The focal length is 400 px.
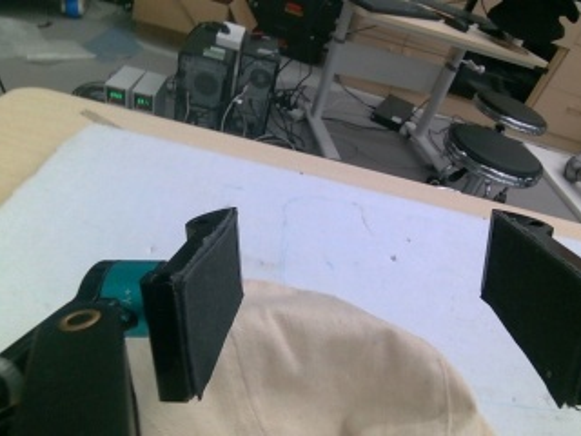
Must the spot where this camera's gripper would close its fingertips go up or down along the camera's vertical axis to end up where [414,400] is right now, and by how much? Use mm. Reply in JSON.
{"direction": "down", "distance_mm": 81}

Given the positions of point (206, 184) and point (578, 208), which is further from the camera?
point (578, 208)

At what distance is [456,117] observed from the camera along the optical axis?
8.503 ft

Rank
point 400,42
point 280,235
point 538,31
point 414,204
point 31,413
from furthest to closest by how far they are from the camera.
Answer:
point 400,42 → point 538,31 → point 414,204 → point 280,235 → point 31,413

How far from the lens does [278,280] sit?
271mm

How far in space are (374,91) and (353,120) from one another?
50.6 centimetres

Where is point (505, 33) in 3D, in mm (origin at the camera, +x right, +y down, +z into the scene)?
(879, -753, 1526)

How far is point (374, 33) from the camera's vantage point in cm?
232.3

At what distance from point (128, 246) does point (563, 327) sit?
0.250 metres

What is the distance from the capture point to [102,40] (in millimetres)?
2211

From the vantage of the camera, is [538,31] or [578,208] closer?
[538,31]

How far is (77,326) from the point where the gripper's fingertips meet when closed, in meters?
0.072

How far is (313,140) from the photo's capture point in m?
1.882

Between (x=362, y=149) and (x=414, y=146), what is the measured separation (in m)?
0.372

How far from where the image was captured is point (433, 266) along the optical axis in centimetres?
32.1

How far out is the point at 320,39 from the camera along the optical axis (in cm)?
255.2

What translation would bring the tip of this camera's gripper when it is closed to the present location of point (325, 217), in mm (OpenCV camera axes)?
(11, -8, 226)

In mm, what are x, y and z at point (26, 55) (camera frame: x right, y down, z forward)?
(-1187, -736, 1883)

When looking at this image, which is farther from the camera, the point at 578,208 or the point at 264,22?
the point at 264,22

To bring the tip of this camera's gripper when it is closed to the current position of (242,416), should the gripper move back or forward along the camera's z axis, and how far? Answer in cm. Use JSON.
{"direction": "forward", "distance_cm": 5.4}

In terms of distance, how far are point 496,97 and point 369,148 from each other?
629 millimetres

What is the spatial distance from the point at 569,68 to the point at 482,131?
5.528 ft

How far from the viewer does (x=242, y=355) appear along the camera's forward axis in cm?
16.7

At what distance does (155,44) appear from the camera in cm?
234.2

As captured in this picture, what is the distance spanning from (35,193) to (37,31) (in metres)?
2.309

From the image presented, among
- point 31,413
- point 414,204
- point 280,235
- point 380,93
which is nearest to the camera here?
point 31,413

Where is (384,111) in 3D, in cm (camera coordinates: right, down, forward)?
(55.4, -62.5, 227.8)
